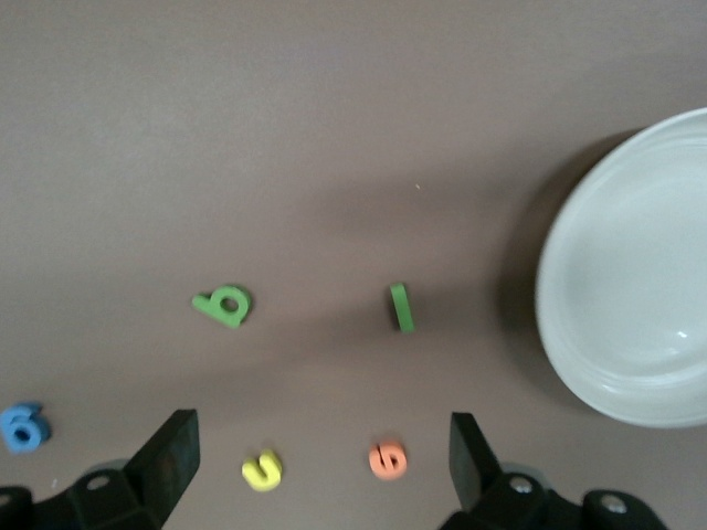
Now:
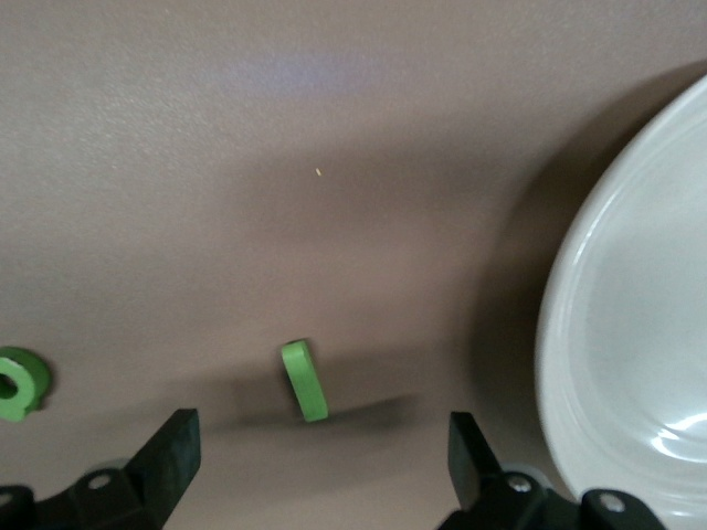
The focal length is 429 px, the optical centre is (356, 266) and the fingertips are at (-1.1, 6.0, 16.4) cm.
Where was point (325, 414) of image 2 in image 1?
[413, 329]
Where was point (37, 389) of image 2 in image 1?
[248, 307]
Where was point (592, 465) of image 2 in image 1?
[575, 367]
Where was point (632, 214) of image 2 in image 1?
[591, 214]
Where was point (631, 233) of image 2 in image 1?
[591, 225]
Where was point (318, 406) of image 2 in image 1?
[410, 323]
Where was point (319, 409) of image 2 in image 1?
[411, 325]
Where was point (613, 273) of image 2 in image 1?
[582, 248]
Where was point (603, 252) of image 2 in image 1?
[574, 237]
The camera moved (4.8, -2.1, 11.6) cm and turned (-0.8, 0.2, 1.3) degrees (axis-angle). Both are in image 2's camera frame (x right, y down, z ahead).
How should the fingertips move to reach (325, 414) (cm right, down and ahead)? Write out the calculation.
In image 1: (413, 329)
Lens distortion: small
With the camera's turn undone = (413, 329) rotated by (0.8, -0.2, -1.3) degrees = (413, 322)
Shift in y = 322 - 414 = -92 px
Pixels from centre = 322 - 266 = 56 px
Depth = (focal length * move down - pixels from centre * move ahead) / shift = (429 * (-2.1) - 56 * 11.6) / (-92) = (-900.9 - 649.6) / (-92) = -1550.5 / (-92) = 16.9 cm
Right of the camera = (x - centre x) * depth / focal length = (325 - 356) * 16.9 / 429 = -1.2 cm
Down from the camera = (y - centre y) * depth / focal length = (414 - 266) * 16.9 / 429 = 5.8 cm
From the fingertips = (right, down, depth) - fingertips = (-1.2, 5.8, 16.9) - (-1.1, 6.0, 16.4) = (-0.1, -0.2, 0.5) cm
Between the fingers? yes
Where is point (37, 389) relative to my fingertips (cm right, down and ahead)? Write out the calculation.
In image 1: (248, 307)
Lens distortion: small
With the camera's turn undone = (248, 307) rotated by (0.8, -0.2, -1.3) degrees = (247, 303)
Shift in x = 247 - 37 = 210 px
Pixels from centre = 247 - 356 = -109 px
Depth = (focal length * move right - pixels from centre * move ahead) / shift = (429 * 4.8 - (-109) * 11.6) / 210 = (2059.2 - (-1264.4)) / 210 = 3323.6 / 210 = 15.8 cm
Right of the camera ≈ -11.9 cm
Down from the camera ≈ 4.6 cm
From the fingertips = (right, down, depth) - fingertips = (-11.9, 4.6, 15.8) - (-1.1, 6.0, 16.4) = (-10.8, -1.4, -0.6) cm
Between the fingers? no
